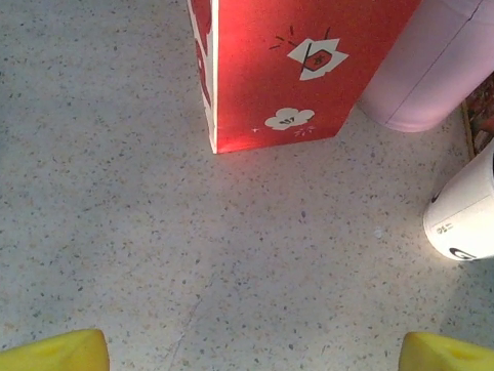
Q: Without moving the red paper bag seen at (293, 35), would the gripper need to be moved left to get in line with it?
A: No.
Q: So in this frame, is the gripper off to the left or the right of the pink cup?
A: Left.
